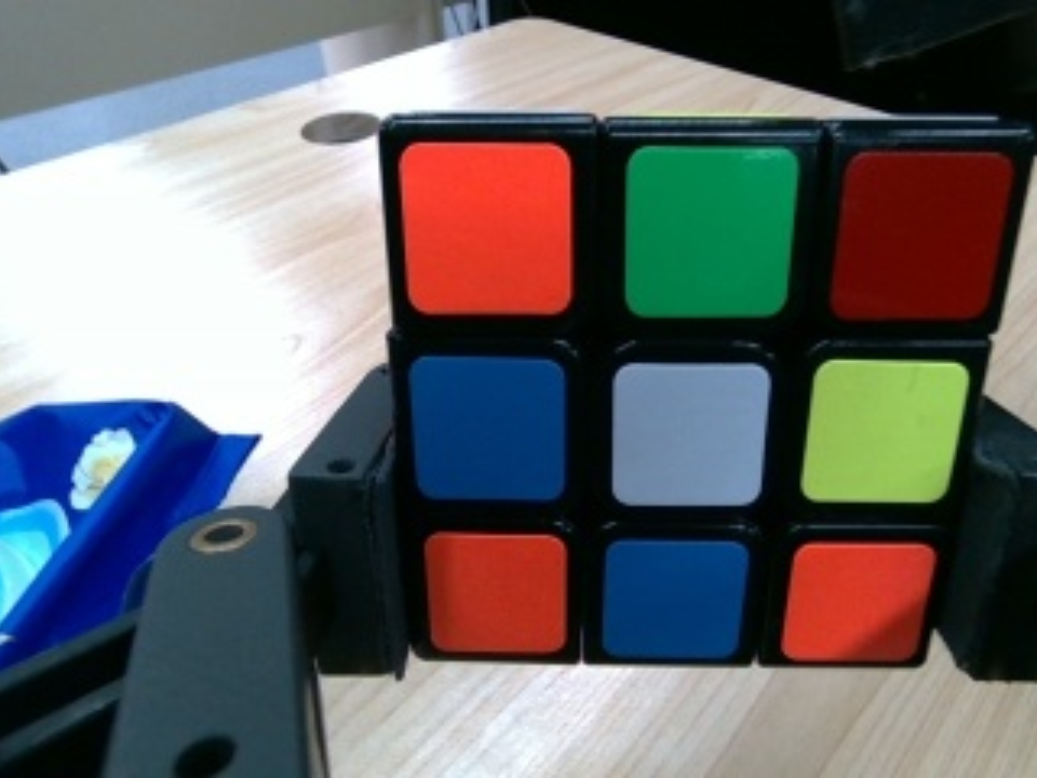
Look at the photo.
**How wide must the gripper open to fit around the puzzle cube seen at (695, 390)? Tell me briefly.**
Something like 6.1 cm.

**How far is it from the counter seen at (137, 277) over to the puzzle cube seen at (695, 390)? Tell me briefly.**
~32.1 cm

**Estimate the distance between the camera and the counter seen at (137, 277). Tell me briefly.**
Maybe 31.1 cm.

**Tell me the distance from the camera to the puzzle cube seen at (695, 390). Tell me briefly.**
Around 7.3 cm.

